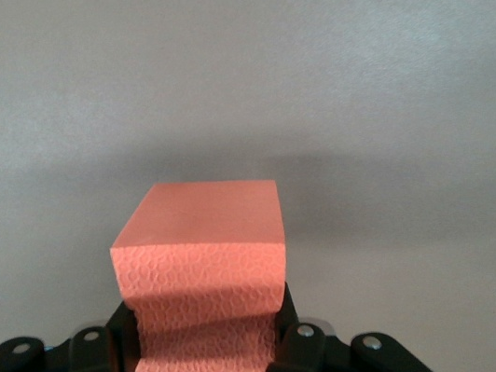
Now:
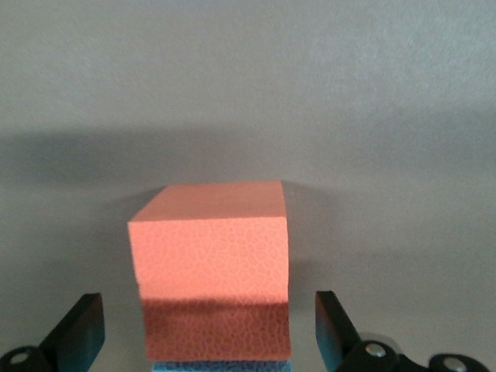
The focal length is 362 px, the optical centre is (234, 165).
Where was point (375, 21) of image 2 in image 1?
[54, 175]
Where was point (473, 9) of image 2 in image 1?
[106, 159]
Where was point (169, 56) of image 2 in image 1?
out of view
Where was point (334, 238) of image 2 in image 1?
[72, 309]
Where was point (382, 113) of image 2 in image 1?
[75, 229]
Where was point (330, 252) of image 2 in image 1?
[73, 318]
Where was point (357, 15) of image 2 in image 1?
[43, 173]
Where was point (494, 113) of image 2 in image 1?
hidden
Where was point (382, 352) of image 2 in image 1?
on the gripper
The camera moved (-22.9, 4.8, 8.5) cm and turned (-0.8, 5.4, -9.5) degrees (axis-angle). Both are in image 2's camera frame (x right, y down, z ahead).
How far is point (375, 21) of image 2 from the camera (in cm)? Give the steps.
In image 1: (54, 175)
Lens distortion: small
Corrected for the turn = (54, 175) rotated by (0.8, -5.4, 9.5) degrees = (11, 136)
Disparity in x = 11 - 375 = -364 px
Pixels from centre = 11 - 234 = -223 px
Depth = (focal length · move right - pixels from centre · move ahead) / disparity = (362 · (-22.9) - (-223) · 8.5) / (-364) = (-8289.8 - (-1895.5)) / (-364) = -6394.3 / (-364) = 17.6 cm
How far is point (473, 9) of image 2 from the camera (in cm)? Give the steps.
In image 1: (106, 159)
Lens distortion: small
Corrected for the turn = (106, 159) rotated by (0.8, -5.4, 9.5) degrees = (70, 129)
Disparity in x = 70 - 473 = -403 px
Pixels from centre = 70 - 234 = -164 px
Depth = (focal length · move right - pixels from centre · move ahead) / disparity = (362 · (-22.9) - (-164) · 8.5) / (-403) = (-8289.8 - (-1394)) / (-403) = -6895.8 / (-403) = 17.1 cm
